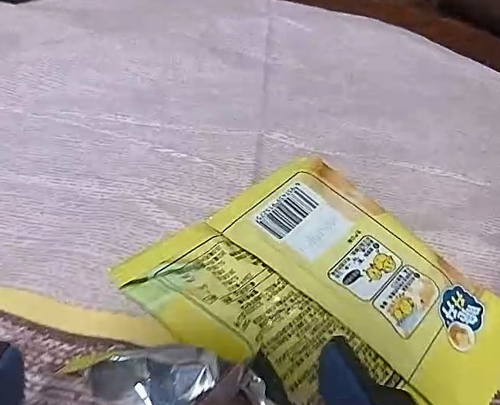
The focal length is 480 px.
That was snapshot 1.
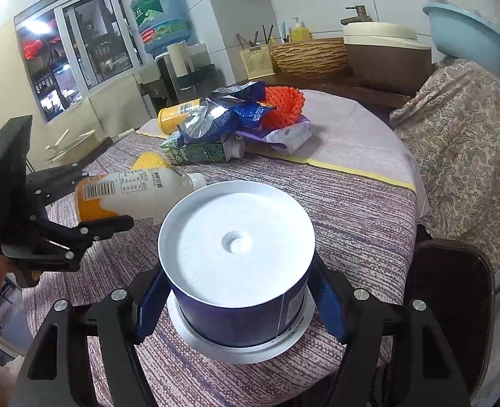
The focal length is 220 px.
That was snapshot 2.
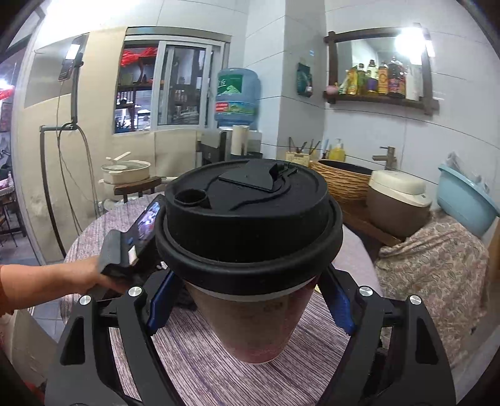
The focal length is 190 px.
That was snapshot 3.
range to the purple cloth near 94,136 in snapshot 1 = 21.2cm
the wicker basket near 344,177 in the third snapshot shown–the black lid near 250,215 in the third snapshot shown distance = 74.8cm
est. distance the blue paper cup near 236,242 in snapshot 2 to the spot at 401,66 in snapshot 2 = 55.8cm
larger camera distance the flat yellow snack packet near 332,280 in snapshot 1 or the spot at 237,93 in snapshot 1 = the spot at 237,93 in snapshot 1
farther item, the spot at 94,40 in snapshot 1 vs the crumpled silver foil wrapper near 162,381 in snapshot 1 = the spot at 94,40 in snapshot 1
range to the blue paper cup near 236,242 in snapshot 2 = 8.2cm
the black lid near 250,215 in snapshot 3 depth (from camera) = 6.1cm
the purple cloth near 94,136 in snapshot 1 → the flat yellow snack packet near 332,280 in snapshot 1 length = 12.7cm
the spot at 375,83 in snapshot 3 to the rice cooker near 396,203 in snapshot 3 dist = 72.8cm
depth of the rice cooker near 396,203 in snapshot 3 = 46.1cm
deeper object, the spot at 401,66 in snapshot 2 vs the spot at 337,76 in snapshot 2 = the spot at 337,76 in snapshot 2
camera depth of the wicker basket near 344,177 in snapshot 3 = 70.0cm
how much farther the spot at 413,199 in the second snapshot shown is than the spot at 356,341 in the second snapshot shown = 12.7cm
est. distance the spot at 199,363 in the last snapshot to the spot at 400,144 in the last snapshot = 115.8cm
